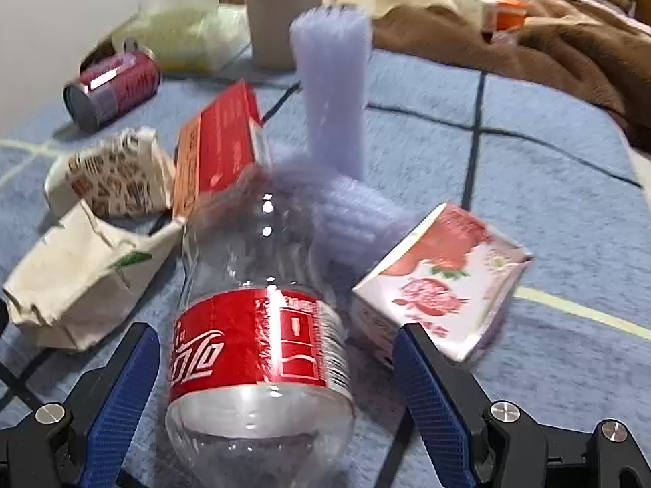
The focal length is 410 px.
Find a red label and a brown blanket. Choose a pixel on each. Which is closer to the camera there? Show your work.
Red label: pixel (238, 337), depth: about 11.1 cm
Brown blanket: pixel (606, 68), depth: about 44.9 cm
Compare the depths: 11.1 < 44.9
Answer: red label
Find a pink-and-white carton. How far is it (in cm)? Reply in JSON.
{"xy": [450, 279], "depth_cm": 14.7}
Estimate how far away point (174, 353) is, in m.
0.122
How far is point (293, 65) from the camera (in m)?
0.381
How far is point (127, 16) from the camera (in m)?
1.379
